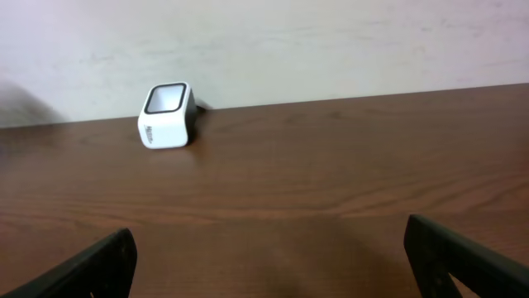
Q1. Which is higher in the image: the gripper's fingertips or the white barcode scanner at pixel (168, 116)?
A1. the white barcode scanner at pixel (168, 116)

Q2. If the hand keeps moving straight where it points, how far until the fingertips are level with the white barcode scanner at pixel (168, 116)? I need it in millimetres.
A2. 376 mm

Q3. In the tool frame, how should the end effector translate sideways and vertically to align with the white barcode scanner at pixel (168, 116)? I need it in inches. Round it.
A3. 7 in to the left; 3 in down

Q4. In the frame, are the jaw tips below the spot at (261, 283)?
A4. no

